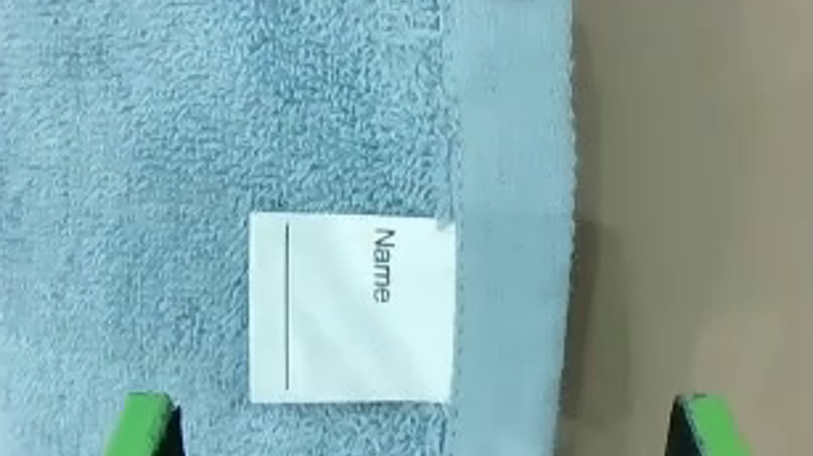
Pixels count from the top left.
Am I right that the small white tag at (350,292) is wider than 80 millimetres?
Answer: no
